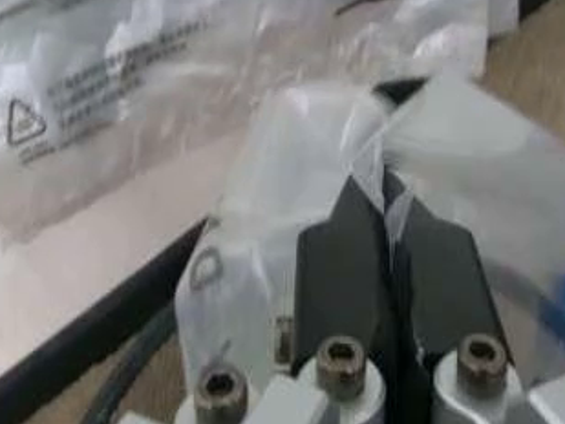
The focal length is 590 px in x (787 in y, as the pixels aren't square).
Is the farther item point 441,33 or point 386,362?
point 441,33

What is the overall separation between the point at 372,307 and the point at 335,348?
0.039ft

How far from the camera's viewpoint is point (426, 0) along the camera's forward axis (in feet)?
1.104

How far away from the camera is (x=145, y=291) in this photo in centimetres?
51.6

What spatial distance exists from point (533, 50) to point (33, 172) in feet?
1.728

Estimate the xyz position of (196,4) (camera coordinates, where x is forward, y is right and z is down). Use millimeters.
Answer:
(306, -43, -80)

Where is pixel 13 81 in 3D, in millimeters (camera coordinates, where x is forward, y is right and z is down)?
(285, -124, -46)

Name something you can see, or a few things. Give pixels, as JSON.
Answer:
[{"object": "bag", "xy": [516, 200]}]

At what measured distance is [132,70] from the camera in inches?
12.03

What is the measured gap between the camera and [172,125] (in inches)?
12.91

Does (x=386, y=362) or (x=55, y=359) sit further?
(x=55, y=359)

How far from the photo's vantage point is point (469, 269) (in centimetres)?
10.9

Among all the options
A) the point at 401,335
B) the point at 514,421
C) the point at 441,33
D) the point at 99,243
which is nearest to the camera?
the point at 514,421

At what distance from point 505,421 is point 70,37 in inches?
10.20

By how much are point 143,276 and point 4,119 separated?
232 millimetres

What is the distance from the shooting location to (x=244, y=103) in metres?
0.339

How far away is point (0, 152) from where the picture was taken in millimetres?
294

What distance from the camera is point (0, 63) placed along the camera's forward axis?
279mm
